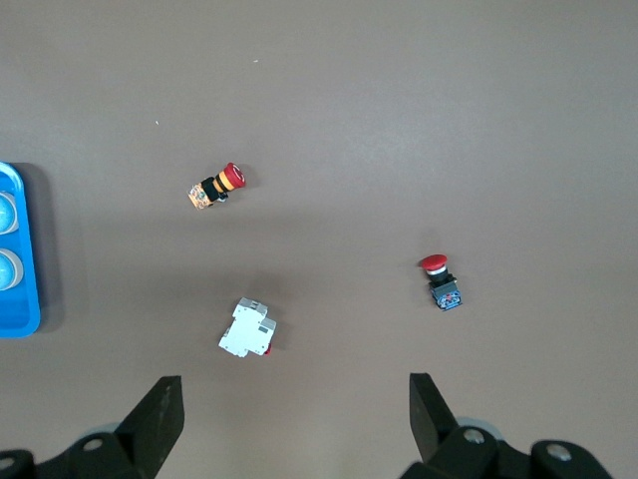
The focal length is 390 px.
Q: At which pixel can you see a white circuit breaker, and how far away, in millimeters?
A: 246,329, 566 mm
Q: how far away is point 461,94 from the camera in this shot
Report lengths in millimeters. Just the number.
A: 537
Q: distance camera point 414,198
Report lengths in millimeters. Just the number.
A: 563
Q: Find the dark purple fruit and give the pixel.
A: Not in the image.
